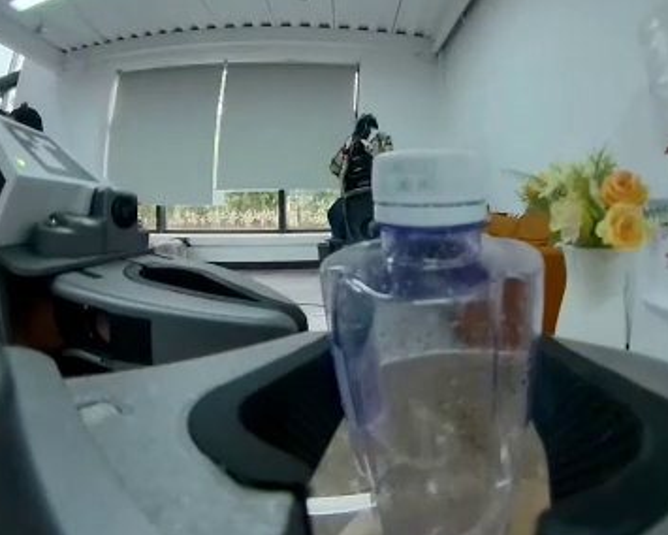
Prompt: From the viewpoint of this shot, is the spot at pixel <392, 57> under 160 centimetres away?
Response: No.

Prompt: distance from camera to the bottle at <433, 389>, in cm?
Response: 6.9 centimetres.

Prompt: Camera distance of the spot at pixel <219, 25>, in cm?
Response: 290.6 centimetres.

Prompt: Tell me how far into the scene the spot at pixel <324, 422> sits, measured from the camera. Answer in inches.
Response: 3.5 inches.

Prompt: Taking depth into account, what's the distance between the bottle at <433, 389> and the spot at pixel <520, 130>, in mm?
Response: 2065 millimetres.

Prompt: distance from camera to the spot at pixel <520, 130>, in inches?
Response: 57.9 inches.

